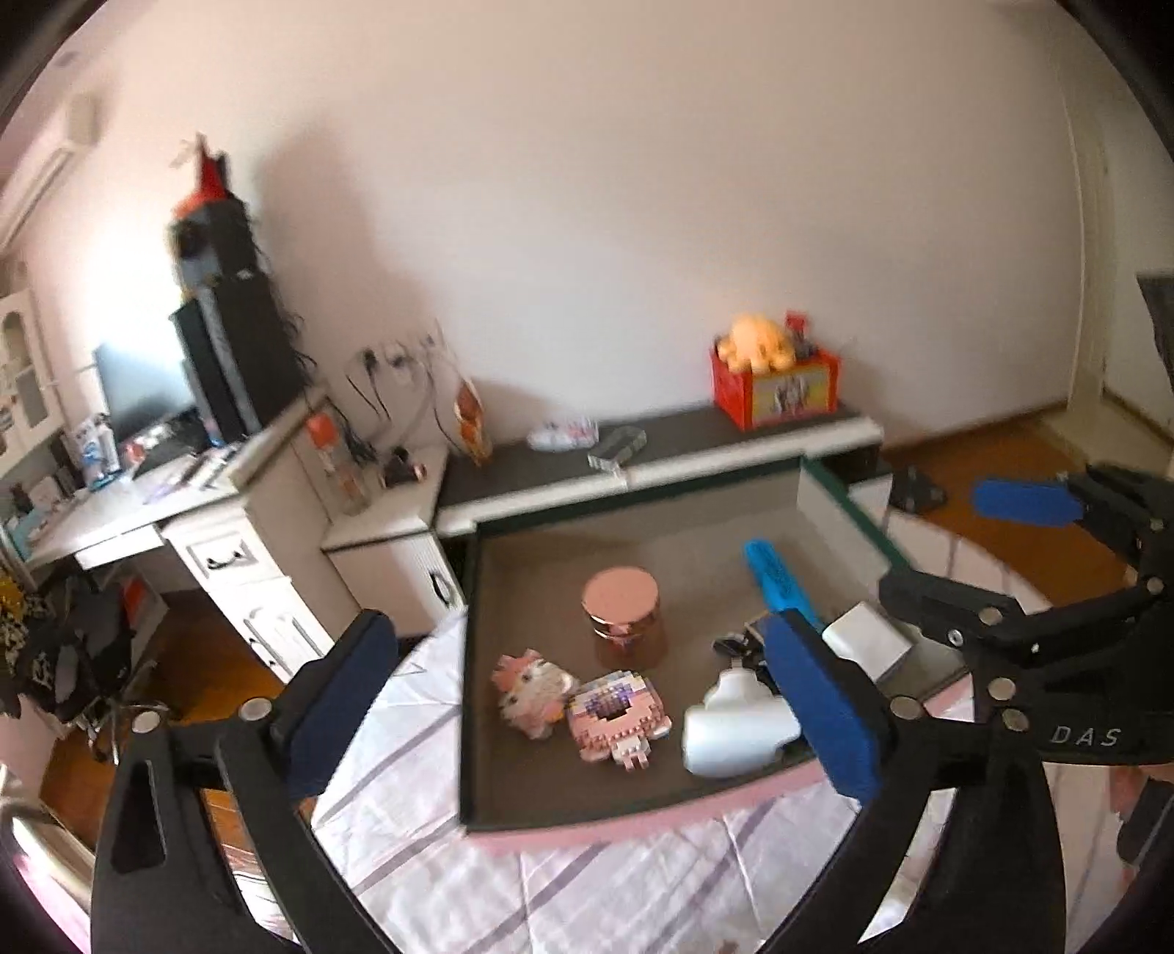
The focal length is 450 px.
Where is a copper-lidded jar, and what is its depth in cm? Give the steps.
Location: (621, 597)
Edge pixels: (590, 623), (660, 613)
Apparent size = sqrt((660 - 590)**2 + (623 - 613)**2) = 71 px
True size ~ 4.0 cm
Distance = focal length * true size / apparent size = 450 * 4.0 / 71 = 25.4 cm
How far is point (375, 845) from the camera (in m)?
0.178
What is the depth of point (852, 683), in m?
0.071
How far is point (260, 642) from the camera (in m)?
0.889
